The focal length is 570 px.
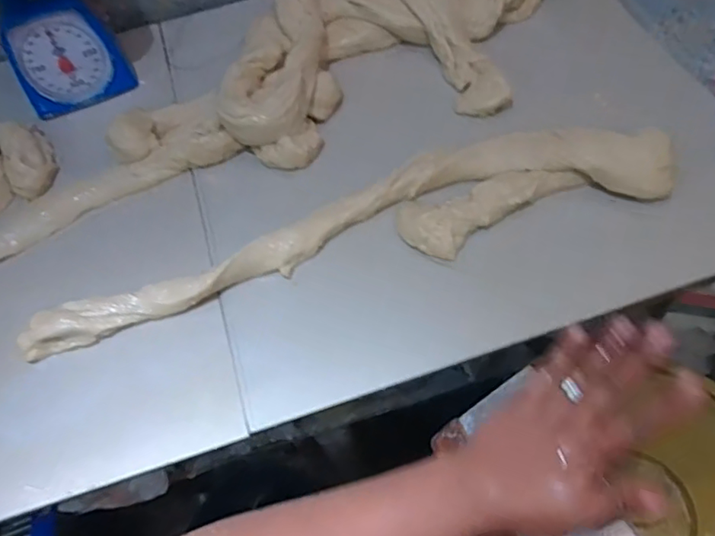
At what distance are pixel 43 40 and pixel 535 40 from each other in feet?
1.87

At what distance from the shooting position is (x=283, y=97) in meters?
0.59

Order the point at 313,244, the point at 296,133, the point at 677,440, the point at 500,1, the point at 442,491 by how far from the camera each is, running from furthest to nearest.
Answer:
the point at 677,440 > the point at 500,1 > the point at 296,133 > the point at 313,244 > the point at 442,491

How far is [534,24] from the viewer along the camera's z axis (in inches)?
27.90

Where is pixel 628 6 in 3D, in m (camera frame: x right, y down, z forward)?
(0.345, -0.333, 0.726)

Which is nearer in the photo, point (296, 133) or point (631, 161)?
point (631, 161)

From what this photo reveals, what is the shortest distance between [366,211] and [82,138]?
39.1 centimetres

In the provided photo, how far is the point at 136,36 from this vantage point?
76.7 cm

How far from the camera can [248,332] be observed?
532mm

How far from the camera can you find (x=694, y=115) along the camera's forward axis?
1.995 feet

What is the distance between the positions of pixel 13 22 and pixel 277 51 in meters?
0.29

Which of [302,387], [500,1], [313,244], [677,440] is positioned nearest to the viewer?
[302,387]

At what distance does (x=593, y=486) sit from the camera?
0.35 metres

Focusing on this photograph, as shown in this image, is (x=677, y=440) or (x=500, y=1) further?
(x=677, y=440)

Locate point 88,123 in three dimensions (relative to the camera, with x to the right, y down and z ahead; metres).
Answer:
(-0.331, -0.178, 0.701)

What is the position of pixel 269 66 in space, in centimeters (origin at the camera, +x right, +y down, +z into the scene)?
(-9.8, -22.5, 63.7)

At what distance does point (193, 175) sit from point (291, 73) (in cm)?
15.4

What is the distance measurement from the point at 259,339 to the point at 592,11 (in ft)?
1.92

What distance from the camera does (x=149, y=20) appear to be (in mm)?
796

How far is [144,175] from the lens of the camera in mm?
617

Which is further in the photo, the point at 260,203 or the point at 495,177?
the point at 260,203

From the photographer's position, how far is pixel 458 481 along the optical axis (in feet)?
1.22

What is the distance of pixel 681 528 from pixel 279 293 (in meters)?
0.63
